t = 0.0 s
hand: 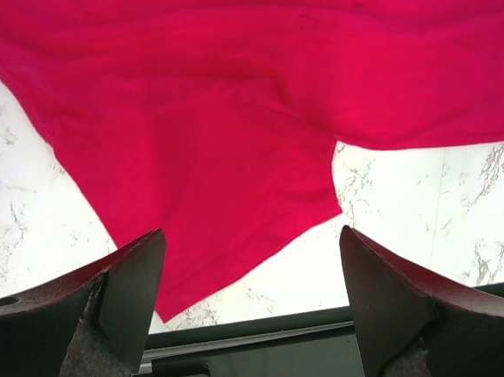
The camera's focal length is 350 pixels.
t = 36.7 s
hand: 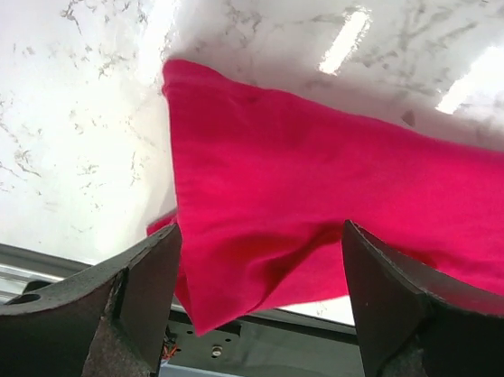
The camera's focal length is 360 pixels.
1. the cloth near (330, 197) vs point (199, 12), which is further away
The cloth near (330, 197).
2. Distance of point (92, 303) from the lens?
0.07 m.
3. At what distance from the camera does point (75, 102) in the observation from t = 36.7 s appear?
0.20 m.
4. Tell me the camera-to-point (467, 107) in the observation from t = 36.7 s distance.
0.20 m.
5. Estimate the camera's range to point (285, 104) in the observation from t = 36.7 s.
0.18 m.
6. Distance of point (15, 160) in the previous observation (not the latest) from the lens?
0.25 m.
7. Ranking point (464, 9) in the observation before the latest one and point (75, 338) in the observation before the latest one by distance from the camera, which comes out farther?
Point (464, 9) in the observation before the latest one.
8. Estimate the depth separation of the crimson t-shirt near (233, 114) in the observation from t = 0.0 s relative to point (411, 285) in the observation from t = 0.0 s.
0.19 m.
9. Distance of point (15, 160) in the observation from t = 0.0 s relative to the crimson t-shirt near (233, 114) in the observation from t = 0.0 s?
0.16 m.
